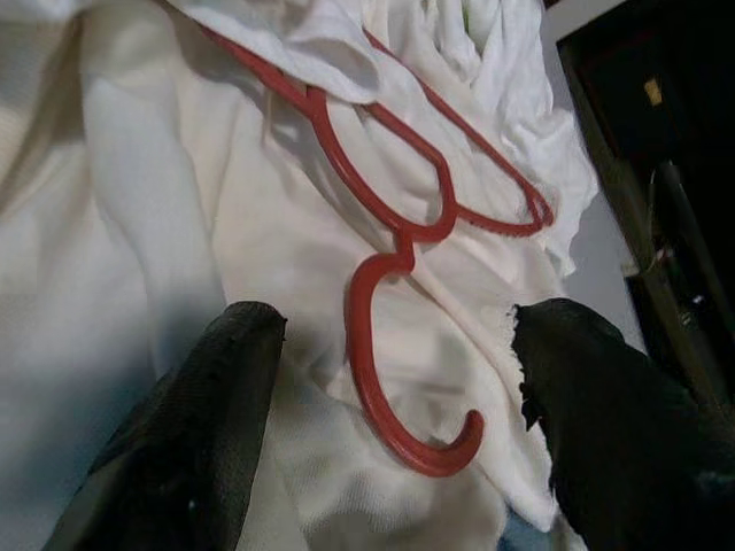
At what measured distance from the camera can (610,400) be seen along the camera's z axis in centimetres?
7.2

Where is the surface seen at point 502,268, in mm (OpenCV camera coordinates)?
(72, -1, 249)

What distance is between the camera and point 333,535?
0.105 metres

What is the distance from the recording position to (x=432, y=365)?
0.509ft

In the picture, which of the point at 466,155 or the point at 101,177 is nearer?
the point at 101,177

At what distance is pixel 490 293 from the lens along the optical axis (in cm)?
21.3

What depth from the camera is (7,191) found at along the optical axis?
0.102m

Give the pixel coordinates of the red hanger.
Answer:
(405, 251)

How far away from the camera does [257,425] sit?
3.49 inches

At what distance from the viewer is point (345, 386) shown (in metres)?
0.129

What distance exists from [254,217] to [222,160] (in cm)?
2.0

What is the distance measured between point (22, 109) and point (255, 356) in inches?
3.26

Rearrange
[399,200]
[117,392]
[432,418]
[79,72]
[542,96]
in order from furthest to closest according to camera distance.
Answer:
1. [542,96]
2. [399,200]
3. [432,418]
4. [79,72]
5. [117,392]

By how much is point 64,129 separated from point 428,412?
0.424 ft

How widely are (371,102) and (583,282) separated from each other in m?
0.319

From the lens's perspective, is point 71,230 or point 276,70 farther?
point 276,70

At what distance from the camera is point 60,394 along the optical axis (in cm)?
8.7

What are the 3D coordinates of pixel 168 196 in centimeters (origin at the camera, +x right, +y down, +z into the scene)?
(-5.1, -1.9, 11.8)
